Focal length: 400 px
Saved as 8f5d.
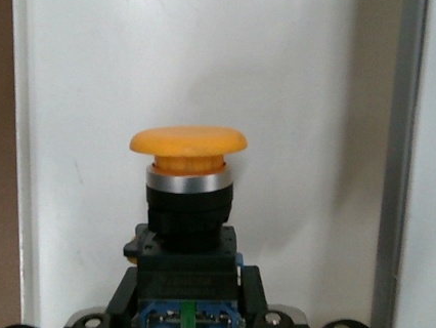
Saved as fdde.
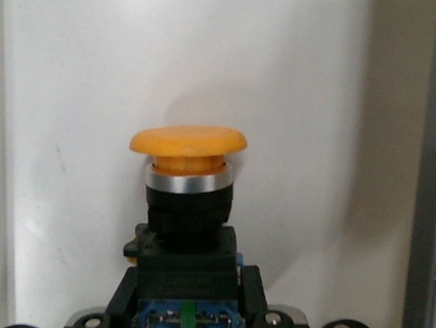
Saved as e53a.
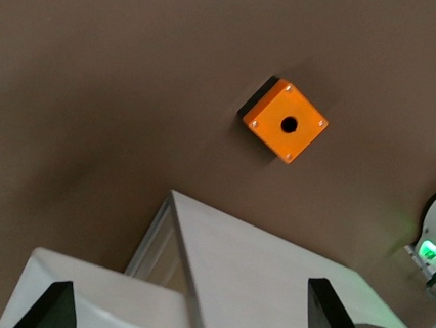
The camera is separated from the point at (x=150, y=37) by 47.9 cm.
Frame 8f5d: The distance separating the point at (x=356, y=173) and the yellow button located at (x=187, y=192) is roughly 9.6 cm.
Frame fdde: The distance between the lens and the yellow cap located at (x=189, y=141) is 12.4 cm.
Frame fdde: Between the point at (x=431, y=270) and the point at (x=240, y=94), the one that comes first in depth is the point at (x=431, y=270).
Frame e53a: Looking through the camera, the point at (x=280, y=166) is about 57.7 cm away.
